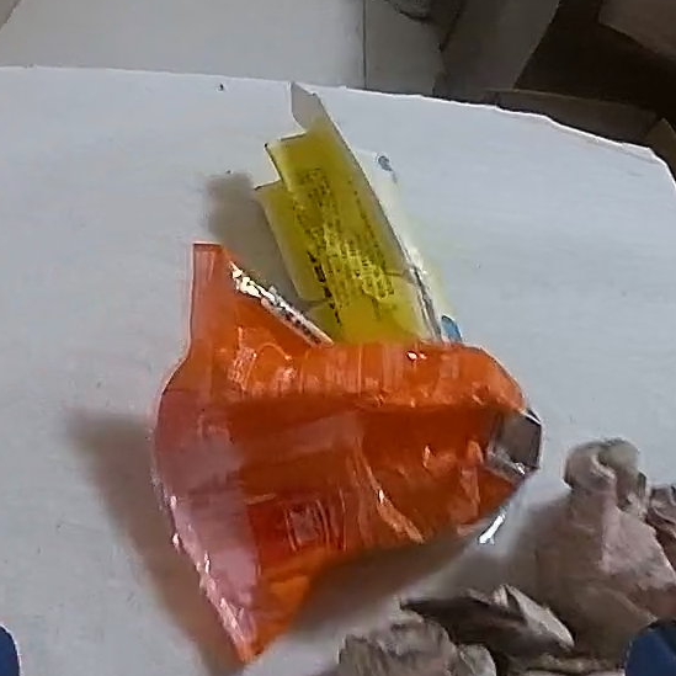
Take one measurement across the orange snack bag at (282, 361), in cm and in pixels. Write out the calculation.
True size: about 9.9 cm
Opposite edges: (212, 245), (394, 546)
Apparent size = sqrt((394 - 212)^2 + (546 - 245)^2) = 352 px
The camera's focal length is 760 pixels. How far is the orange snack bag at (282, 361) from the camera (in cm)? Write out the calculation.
Depth = focal length * true size / apparent size = 760 * 9.9 / 352 = 21.4 cm
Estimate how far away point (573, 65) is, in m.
0.834
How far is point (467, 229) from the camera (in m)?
0.338
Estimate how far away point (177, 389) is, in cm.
21.4
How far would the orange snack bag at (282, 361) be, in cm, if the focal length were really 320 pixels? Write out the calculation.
Depth = focal length * true size / apparent size = 320 * 9.9 / 352 = 9.0 cm
